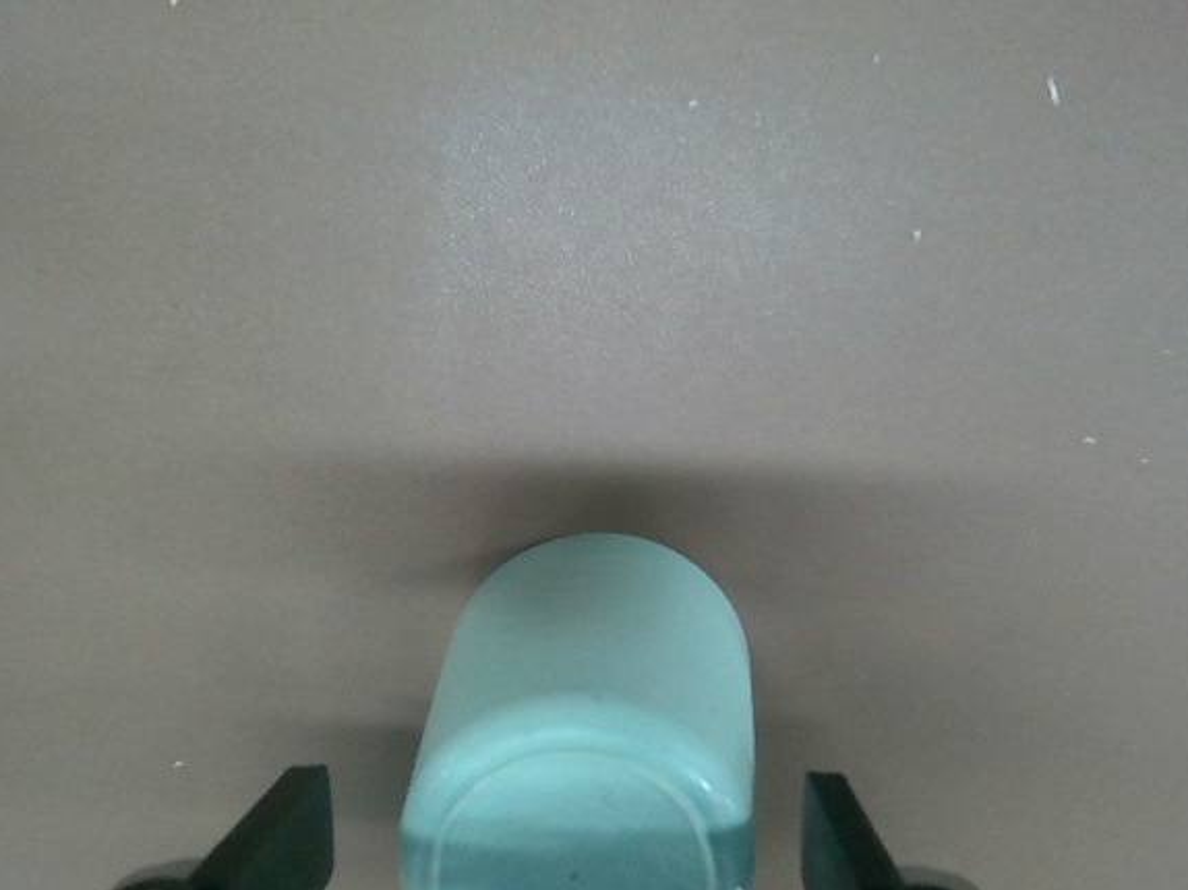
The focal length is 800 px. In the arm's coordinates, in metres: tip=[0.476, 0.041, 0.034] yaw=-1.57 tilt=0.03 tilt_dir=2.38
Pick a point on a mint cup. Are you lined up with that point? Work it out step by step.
Mint cup: at (578, 837)
Going straight down, the gripper lands at: (575, 791)
Offset right in the picture ~ 0.004 m
Offset up in the picture ~ 0.016 m, after correcting for the viewing angle (in raw pixels, the point is below the landing spot)
Picture right, in the arm's axes = (cos(yaw), sin(yaw)) = (cos(-1.57), sin(-1.57)) = (0.001, -1.000)
Picture up, in the arm's axes = (-sin(yaw), cos(yaw)) = (1.000, 0.001)
Move = offset right * picture right + offset up * picture up = 0.004 * (0.001, -1.000) + 0.016 * (1.000, 0.001) = (0.016, -0.004) m
Target = tip + move = (0.476, 0.041) + (0.016, -0.004) = (0.492, 0.037) m
Distance to move = sqrt(0.016**2 + (-0.004)**2) = 0.016 m
Lined up (within 0.02 m)? 0.016 < 0.02, so yes
